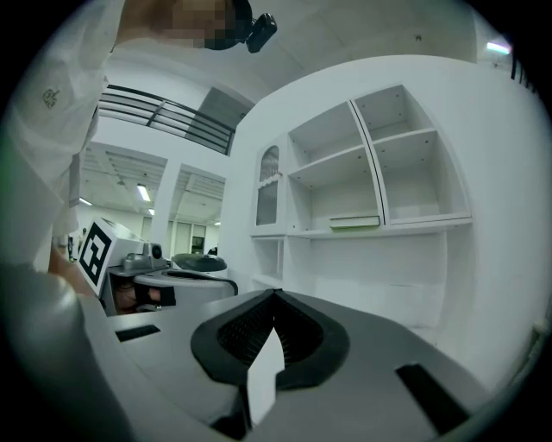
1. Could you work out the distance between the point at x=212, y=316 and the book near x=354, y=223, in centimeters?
approximately 43.2 centimeters
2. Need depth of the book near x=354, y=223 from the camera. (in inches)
approximately 15.0 inches
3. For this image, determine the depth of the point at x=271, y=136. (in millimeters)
approximately 1334 millimeters
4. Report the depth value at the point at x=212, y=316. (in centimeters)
approximately 6.2 centimeters
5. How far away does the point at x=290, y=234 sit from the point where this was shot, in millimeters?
approximately 590 millimeters
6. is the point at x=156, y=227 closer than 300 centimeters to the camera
yes
